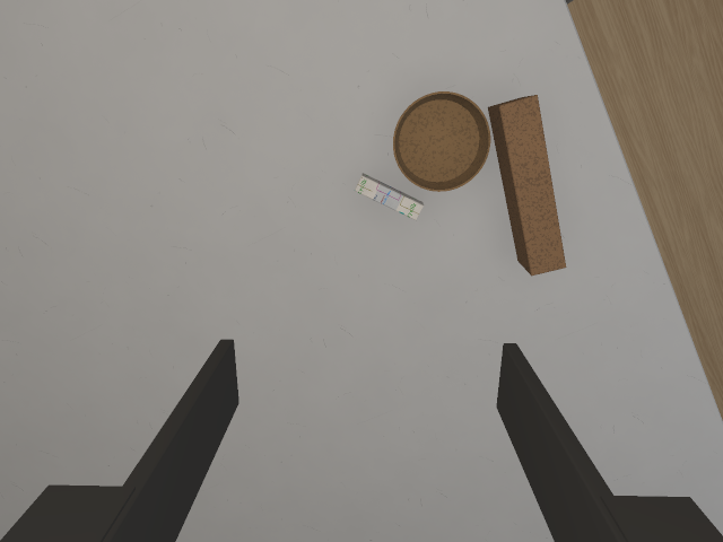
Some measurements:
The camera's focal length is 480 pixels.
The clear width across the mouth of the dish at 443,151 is 8.4 cm.
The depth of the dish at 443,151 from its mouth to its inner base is 2.3 cm.
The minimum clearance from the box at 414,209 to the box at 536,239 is 7.9 cm.
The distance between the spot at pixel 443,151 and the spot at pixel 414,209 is 6.2 cm.
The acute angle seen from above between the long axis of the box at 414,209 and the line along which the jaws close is 25°.
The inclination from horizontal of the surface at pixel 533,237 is 0°.
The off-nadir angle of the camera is 18°.
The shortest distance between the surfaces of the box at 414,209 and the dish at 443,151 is 1.4 cm.
